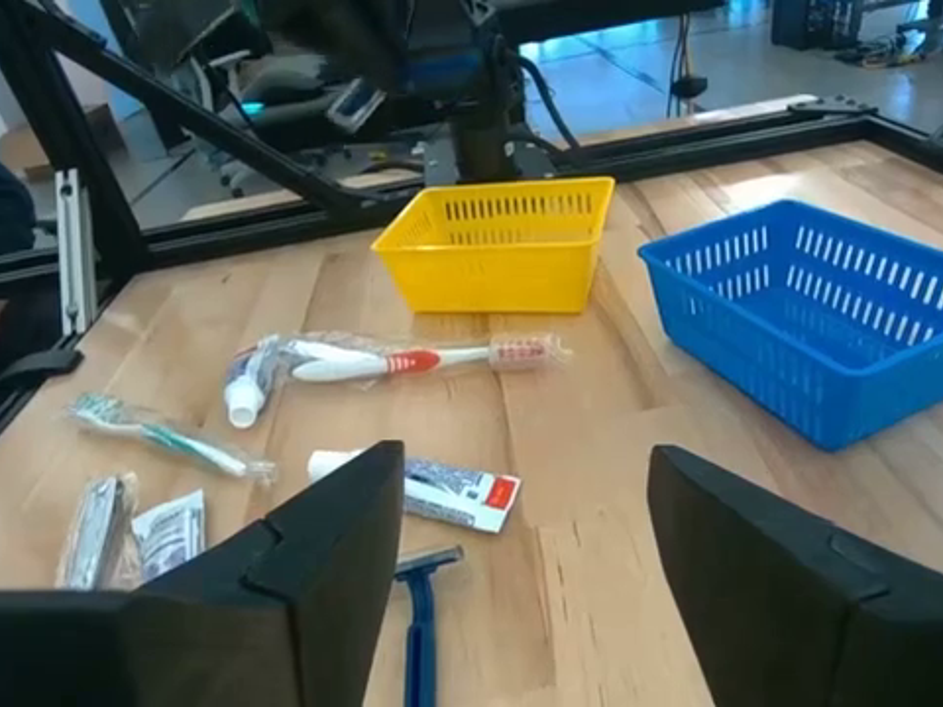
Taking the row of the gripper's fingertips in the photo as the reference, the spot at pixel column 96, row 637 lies below it.
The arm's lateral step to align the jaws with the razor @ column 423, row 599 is 0.034 meters left.
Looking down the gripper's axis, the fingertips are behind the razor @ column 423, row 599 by 0.108 meters.
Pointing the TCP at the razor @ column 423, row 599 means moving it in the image down.
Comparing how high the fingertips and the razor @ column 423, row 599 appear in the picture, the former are higher.
